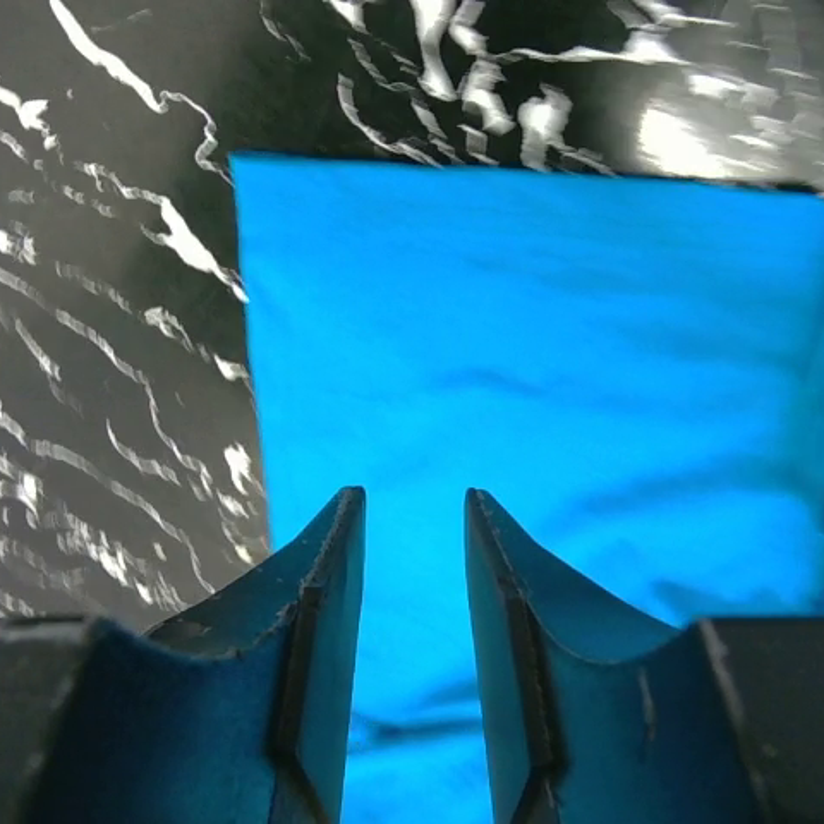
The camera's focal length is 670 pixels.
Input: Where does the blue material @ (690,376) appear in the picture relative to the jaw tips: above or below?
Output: In the picture, the blue material @ (690,376) is above the jaw tips.
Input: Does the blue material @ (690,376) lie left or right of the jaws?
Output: The answer is right.
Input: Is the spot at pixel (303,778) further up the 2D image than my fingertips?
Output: No.
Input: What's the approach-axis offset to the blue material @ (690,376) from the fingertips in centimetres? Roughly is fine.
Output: 8 cm more.
